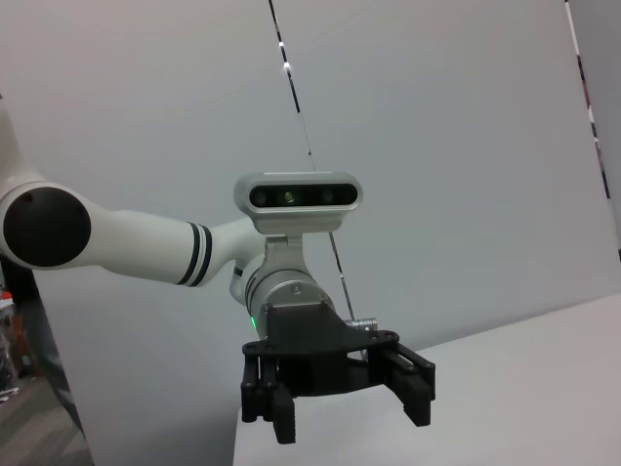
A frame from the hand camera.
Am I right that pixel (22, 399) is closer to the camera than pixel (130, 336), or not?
No
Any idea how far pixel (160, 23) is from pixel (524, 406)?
Approx. 0.649 m
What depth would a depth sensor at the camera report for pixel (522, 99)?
Approx. 0.840 m
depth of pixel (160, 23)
Approx. 0.800 m
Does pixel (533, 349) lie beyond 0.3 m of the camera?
Yes
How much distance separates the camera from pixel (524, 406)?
Approx. 0.604 m
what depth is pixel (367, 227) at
Approx. 0.845 m
